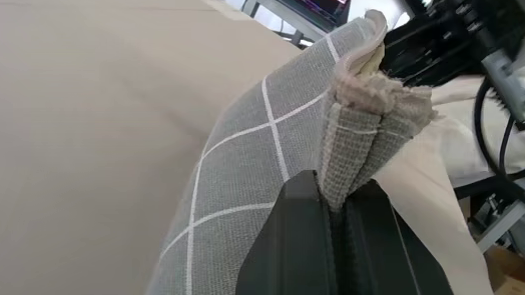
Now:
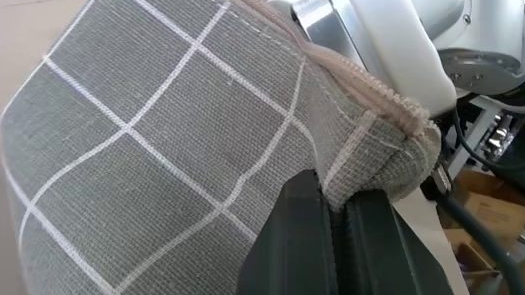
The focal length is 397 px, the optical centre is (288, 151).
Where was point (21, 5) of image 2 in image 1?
[143, 12]
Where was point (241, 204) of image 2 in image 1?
hidden
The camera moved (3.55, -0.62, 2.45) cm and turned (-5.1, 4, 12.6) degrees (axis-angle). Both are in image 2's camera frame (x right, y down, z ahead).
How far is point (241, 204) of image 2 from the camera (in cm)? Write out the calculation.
Same point in image 1: hidden, so can't triangulate
Estimated depth ≈ 11.2 cm
